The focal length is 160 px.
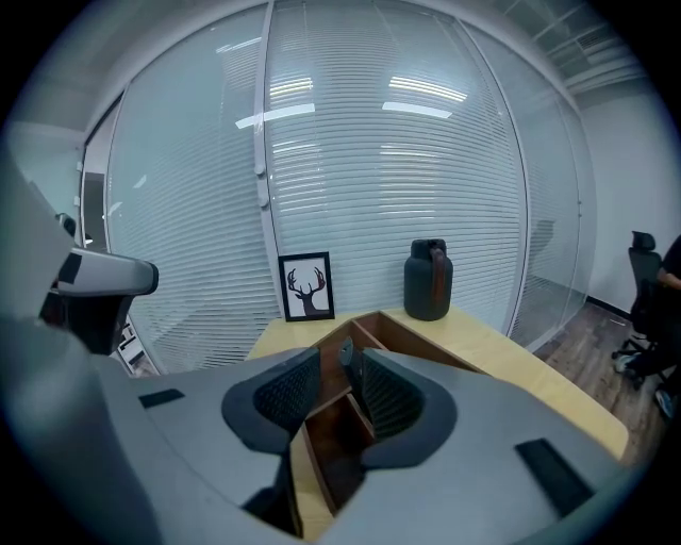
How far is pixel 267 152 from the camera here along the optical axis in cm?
40.4

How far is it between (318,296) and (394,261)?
0.880 feet

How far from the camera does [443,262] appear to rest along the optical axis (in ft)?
1.039

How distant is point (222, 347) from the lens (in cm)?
56.7

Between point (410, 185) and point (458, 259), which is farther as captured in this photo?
point (458, 259)

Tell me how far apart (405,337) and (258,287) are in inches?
19.20

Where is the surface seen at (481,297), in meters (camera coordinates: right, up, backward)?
(0.618, -0.115, -0.569)

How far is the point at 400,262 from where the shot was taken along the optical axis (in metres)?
0.514

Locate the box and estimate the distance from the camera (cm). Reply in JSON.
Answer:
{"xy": [411, 339], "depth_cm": 19.8}

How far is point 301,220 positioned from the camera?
18.72 inches

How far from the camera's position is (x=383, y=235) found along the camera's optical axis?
0.492 metres

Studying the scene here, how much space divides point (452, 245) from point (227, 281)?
82.0 centimetres

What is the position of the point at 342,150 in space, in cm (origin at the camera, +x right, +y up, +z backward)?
(0.3, 37.1, -42.4)

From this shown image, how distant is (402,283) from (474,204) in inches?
16.08

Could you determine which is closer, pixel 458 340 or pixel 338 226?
pixel 458 340

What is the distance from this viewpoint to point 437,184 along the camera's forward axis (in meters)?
0.454

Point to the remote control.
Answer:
(345, 360)

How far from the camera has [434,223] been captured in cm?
48.6

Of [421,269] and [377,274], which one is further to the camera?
[377,274]
